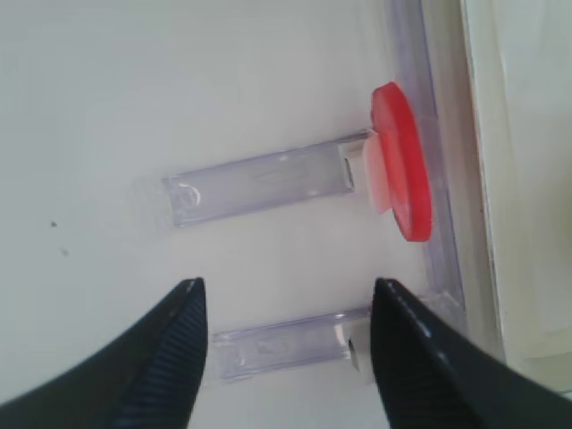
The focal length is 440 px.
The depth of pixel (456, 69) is 25.0cm.
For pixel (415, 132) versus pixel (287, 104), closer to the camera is pixel (415, 132).
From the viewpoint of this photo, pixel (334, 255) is 28.5cm away.
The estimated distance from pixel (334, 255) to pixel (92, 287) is 16.3cm.
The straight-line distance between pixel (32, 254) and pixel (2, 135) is 7.8cm.
